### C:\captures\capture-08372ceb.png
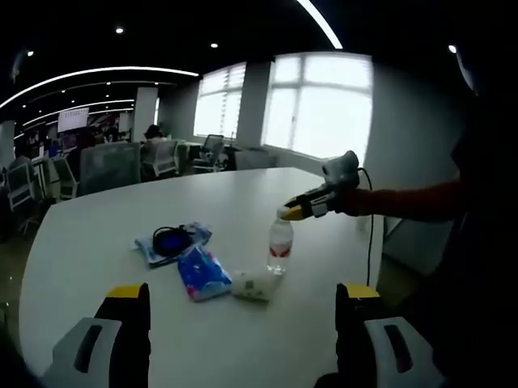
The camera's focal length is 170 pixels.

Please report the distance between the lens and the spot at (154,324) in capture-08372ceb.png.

233 mm

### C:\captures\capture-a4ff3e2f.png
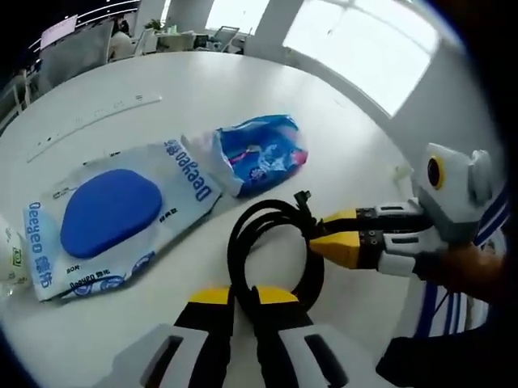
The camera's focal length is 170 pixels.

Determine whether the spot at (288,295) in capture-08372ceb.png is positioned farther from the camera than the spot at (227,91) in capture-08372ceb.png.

no

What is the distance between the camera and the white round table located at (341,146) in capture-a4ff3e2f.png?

317 mm

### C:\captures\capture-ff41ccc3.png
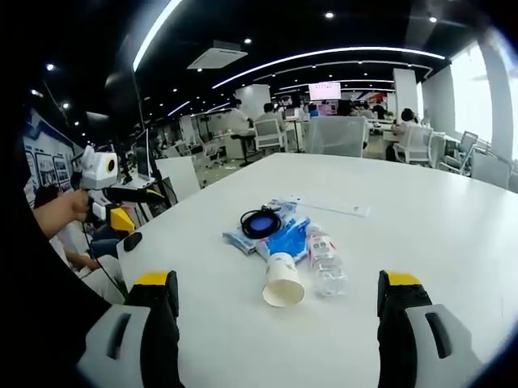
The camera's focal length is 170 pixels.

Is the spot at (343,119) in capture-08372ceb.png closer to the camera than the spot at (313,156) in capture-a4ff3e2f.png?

no

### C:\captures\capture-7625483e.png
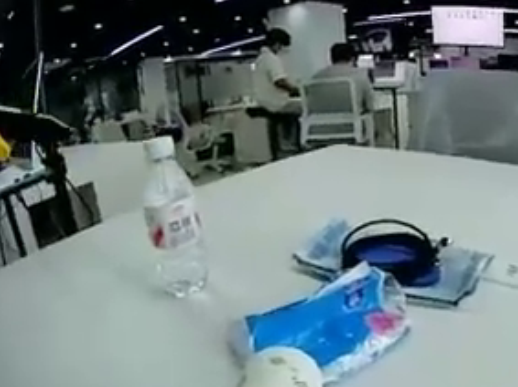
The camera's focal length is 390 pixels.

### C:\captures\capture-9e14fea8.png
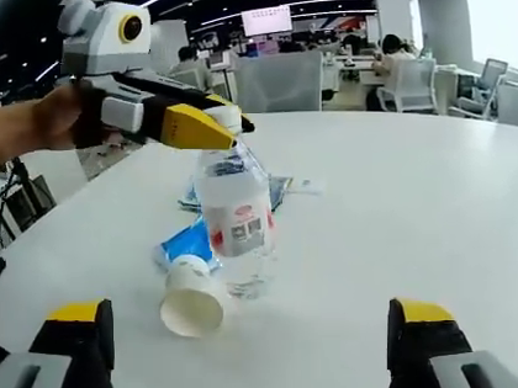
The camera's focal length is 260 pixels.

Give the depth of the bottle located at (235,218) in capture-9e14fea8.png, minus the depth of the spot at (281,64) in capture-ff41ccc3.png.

-3732 mm

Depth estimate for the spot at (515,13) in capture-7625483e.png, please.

4514 mm

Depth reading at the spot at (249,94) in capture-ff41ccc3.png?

4834 mm

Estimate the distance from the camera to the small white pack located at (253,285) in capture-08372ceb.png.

335 mm

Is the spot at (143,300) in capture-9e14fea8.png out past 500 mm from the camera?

no

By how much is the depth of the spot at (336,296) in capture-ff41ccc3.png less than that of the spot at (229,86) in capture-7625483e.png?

5402 mm

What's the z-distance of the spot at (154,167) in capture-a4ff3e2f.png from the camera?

171 mm

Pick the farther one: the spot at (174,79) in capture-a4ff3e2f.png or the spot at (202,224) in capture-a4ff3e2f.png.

the spot at (174,79) in capture-a4ff3e2f.png

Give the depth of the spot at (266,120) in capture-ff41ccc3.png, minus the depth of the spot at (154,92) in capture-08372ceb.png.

-965 mm

